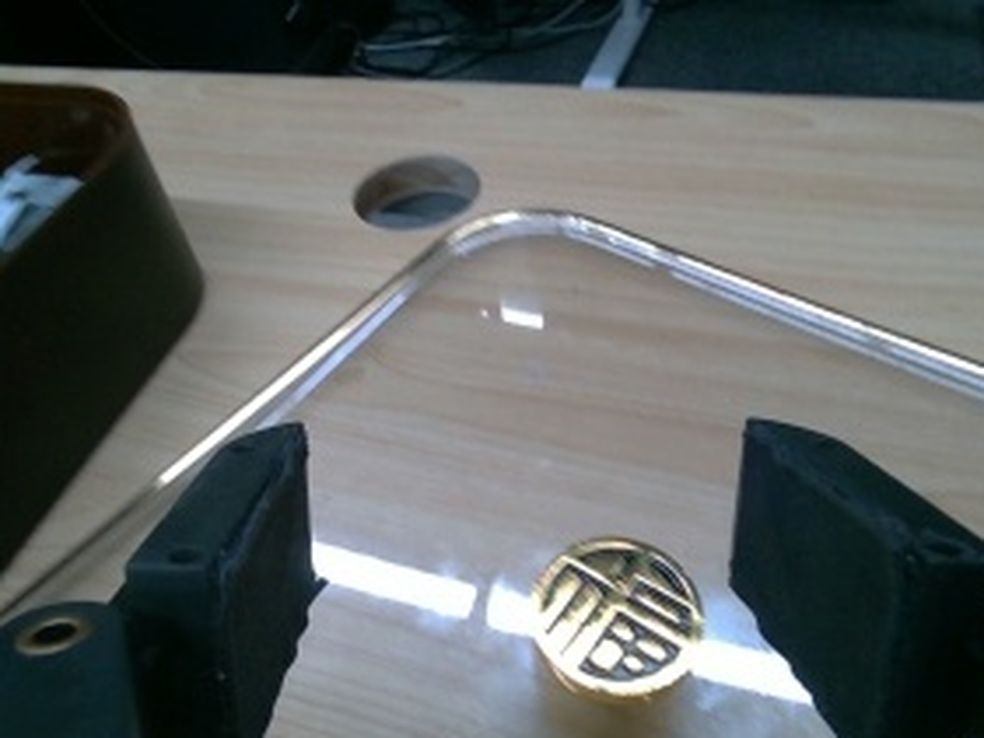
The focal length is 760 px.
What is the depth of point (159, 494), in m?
0.215
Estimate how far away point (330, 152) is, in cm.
32.3
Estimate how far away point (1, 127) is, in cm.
26.5
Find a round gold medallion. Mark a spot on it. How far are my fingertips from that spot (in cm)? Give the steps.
Where the fingertips would meet: pixel (517, 463), depth ≈ 11.2 cm
Round gold medallion: pixel (614, 603), depth ≈ 16.0 cm
Forward = object depth - fingertip depth = 16.0 - 11.2 = 4.8 cm
Right of the fingertips ≈ 2.4 cm
Down from the fingertips ≈ 3.2 cm
Straight-line distance = √(forward² + right² + down²) = √(4.8² + 2.4² + 3.2²) = 6.2 cm
